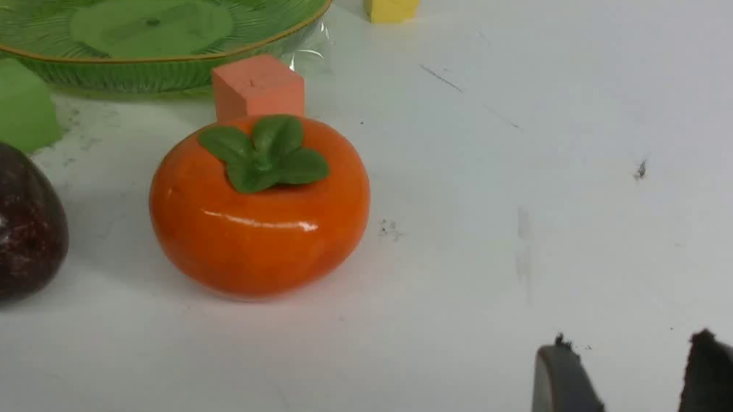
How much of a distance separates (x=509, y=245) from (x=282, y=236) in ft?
0.40

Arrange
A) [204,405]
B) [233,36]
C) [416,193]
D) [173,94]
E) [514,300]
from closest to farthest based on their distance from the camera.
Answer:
[204,405] < [514,300] < [416,193] < [173,94] < [233,36]

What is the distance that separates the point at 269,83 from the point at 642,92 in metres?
0.24

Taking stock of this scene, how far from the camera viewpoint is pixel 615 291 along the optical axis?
298mm

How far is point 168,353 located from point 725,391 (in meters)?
0.21

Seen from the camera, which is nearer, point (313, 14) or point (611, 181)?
point (611, 181)

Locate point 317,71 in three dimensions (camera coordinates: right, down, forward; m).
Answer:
(-0.031, -0.086, 0.427)

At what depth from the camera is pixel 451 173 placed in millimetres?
356

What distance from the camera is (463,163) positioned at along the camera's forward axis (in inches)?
14.30

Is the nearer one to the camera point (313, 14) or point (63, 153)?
point (63, 153)

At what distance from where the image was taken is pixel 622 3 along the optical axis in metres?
0.53

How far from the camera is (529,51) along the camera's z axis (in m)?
0.47

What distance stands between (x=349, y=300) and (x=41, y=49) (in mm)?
263

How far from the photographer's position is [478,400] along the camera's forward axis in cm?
24.9

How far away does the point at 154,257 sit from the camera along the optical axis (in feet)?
0.97

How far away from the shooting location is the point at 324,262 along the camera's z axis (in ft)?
0.84

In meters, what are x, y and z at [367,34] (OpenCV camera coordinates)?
(0.001, -0.120, 0.469)

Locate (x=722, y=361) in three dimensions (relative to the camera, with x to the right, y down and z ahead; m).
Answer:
(0.054, 0.024, 0.100)

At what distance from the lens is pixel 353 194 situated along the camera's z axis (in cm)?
26.3

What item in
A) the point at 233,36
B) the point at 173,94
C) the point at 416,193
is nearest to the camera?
the point at 416,193

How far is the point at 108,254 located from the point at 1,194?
6.0cm

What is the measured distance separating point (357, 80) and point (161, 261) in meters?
0.19

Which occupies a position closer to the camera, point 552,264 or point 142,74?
point 552,264
